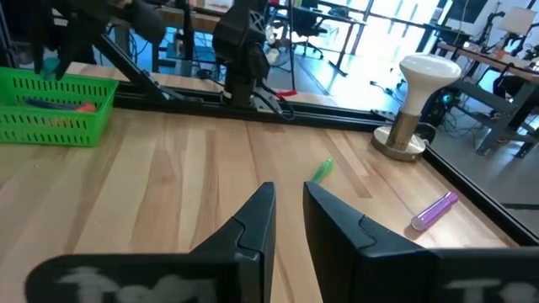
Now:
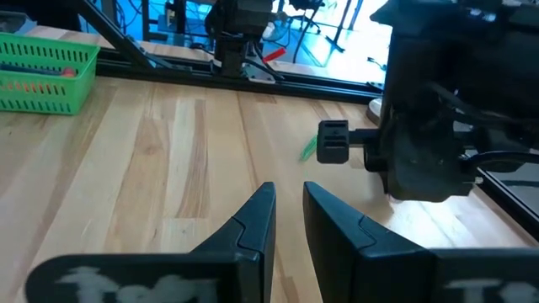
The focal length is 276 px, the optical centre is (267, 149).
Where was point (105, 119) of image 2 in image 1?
[122, 151]
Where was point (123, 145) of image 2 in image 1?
[138, 175]
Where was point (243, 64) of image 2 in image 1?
[252, 95]
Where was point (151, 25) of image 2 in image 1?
[160, 53]
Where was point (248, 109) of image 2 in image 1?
[256, 139]
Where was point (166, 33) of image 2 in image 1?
[174, 60]
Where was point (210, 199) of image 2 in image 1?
hidden
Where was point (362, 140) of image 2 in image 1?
moved
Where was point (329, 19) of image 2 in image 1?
[331, 45]
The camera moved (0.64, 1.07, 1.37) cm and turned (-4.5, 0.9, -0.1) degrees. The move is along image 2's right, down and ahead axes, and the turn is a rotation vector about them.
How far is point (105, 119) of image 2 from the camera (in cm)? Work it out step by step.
In image 1: (122, 151)
Lens distortion: small
Corrected for the turn = (122, 151) rotated by (4.5, -0.9, 0.1) degrees = (116, 129)
Disparity in x = 116 - 105 = 11 px
Pixels from centre = 116 - 267 = -151 px
Depth = (focal length · move right - pixels from centre · move ahead) / disparity = (276 · 0.64 - (-151) · 1.37) / 11 = (176.64 - (-206.87)) / 11 = 383.51 / 11 = 34.9 cm
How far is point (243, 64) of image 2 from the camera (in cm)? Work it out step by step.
In image 1: (252, 95)
Lens distortion: small
Corrected for the turn = (252, 95) rotated by (4.5, -0.9, 0.1) degrees = (247, 72)
Disparity in y = 72 - 64 = 8 px, too small to triangulate
Depth by eye ≈ 49.3 cm
